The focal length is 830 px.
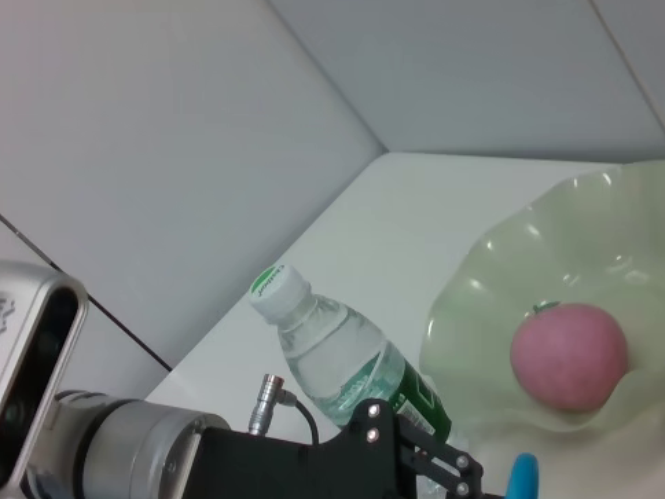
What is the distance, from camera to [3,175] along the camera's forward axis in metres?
0.81

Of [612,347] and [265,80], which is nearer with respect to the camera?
[612,347]

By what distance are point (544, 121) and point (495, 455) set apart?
1.040 feet

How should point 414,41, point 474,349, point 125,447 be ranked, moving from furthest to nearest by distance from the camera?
point 414,41, point 474,349, point 125,447

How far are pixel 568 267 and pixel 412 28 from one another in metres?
0.28

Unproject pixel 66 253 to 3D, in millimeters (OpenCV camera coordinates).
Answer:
(-270, 4, 855)

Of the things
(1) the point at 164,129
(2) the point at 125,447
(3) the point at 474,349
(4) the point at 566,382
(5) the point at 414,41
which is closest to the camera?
(2) the point at 125,447

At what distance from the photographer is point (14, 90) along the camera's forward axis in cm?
80.2

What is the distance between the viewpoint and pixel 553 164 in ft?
2.38

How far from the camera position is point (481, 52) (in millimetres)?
697

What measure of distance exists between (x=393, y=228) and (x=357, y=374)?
35.6cm

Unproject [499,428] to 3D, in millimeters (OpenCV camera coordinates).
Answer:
(106, 114, 529)

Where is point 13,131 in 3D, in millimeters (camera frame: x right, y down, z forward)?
(-305, -113, 809)

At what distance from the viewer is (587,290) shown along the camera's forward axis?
56.8 centimetres

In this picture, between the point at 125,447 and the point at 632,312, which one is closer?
the point at 125,447

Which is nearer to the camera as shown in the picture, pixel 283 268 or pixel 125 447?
pixel 125 447

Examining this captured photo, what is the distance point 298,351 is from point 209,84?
480 mm

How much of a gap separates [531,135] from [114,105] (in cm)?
41.2

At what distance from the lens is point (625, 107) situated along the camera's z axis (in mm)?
624

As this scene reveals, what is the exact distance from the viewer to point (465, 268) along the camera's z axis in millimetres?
589

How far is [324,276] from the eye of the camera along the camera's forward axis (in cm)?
83.9

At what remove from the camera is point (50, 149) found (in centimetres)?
82.7

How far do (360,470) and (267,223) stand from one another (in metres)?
0.63
